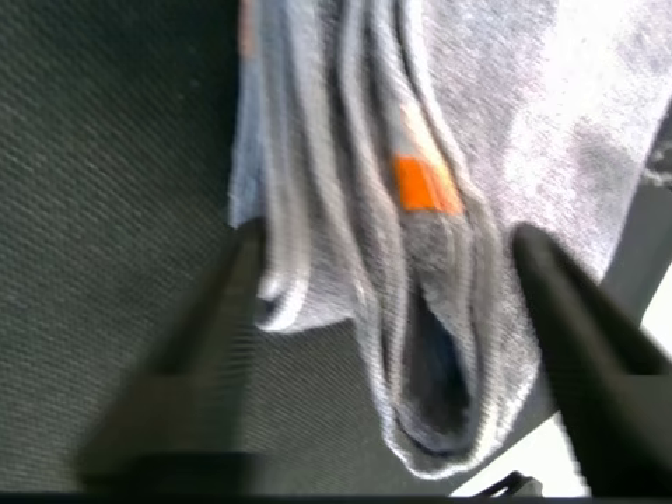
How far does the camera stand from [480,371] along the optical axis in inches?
4.63

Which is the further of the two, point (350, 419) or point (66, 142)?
point (350, 419)

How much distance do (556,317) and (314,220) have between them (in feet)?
0.19

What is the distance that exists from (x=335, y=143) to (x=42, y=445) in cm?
11.3

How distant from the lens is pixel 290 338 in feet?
0.53

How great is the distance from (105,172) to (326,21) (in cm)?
6.1

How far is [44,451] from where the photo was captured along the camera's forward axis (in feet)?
0.41

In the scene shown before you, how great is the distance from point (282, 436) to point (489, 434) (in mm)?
97

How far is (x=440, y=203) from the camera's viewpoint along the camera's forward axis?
115mm

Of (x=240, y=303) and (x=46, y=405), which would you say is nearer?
(x=240, y=303)

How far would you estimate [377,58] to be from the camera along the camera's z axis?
4.22 inches

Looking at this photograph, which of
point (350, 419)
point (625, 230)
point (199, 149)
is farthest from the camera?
point (625, 230)

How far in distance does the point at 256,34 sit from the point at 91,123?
0.04 metres

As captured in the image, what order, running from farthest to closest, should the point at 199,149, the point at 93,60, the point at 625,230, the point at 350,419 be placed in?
the point at 625,230 → the point at 350,419 → the point at 199,149 → the point at 93,60

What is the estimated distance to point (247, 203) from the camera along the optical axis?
0.385 ft

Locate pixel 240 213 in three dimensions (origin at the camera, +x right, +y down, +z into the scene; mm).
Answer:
(-25, -10, 120)

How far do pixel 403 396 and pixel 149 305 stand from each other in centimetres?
7.2

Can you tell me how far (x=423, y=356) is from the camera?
0.392 feet

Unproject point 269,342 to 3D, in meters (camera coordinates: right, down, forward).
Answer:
(-0.023, 0.031, 0.155)

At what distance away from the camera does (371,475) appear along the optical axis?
26.0cm

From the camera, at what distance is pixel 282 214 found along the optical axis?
0.11 metres

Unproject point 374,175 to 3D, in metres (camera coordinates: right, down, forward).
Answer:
(0.010, -0.019, 0.111)
